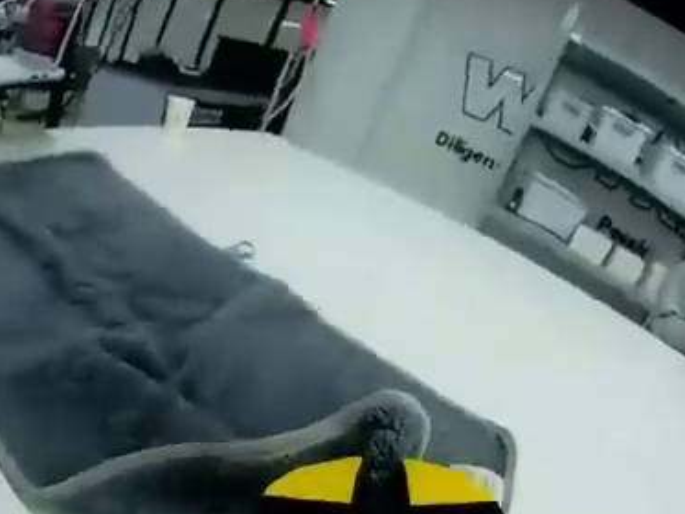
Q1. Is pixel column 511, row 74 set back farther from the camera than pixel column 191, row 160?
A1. yes

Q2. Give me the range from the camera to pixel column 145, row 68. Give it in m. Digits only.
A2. 2.27

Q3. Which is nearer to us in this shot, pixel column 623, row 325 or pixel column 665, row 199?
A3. pixel column 623, row 325

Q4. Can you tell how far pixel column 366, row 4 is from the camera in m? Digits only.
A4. 2.41

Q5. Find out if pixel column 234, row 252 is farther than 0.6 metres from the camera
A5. no

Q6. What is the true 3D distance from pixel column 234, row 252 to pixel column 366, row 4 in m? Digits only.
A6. 2.72

